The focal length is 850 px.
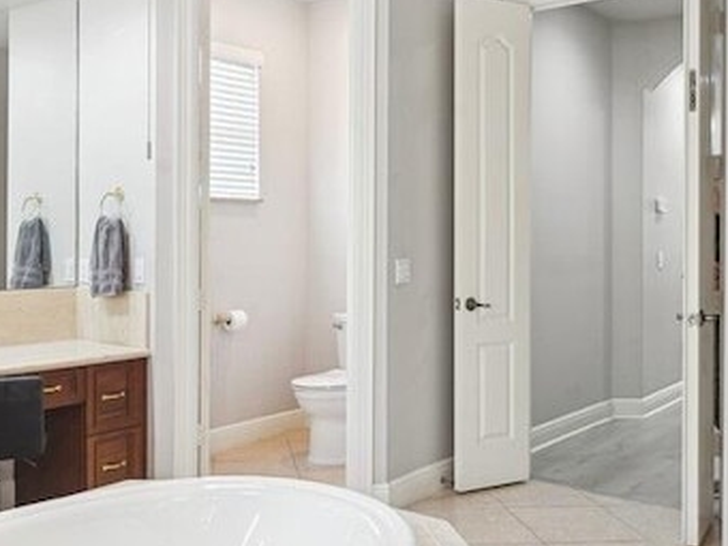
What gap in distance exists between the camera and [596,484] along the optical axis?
170 inches

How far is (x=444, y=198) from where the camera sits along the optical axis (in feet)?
13.3

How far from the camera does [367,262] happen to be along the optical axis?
3.69 meters

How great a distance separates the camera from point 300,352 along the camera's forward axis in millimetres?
5222

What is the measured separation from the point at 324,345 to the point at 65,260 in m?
1.92

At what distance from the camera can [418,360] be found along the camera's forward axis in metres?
3.96

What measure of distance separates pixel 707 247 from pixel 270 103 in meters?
2.57

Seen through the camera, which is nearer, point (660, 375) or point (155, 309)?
point (155, 309)

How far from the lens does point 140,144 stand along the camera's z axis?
3.51 m

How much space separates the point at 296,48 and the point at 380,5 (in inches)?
62.1

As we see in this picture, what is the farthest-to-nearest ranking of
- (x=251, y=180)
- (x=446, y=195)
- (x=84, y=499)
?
(x=251, y=180)
(x=446, y=195)
(x=84, y=499)

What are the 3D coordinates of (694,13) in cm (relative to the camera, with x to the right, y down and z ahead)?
(121, -96, 325)

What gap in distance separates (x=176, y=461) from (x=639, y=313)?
3.55 meters

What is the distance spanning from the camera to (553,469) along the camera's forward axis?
4568 mm

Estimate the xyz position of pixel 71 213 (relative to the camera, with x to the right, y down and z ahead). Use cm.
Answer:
(-133, -27, 372)

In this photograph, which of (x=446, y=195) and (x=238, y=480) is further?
(x=446, y=195)

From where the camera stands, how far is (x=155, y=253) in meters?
3.50

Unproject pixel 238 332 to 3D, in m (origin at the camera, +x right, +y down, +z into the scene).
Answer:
(-0.71, 0.33, 4.76)

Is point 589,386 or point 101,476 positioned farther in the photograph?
point 589,386

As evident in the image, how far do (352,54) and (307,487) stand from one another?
1.98 meters

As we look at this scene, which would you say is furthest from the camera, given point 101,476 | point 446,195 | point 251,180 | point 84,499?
point 251,180

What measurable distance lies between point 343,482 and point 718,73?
2.41 meters

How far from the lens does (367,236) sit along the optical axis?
3.68 meters
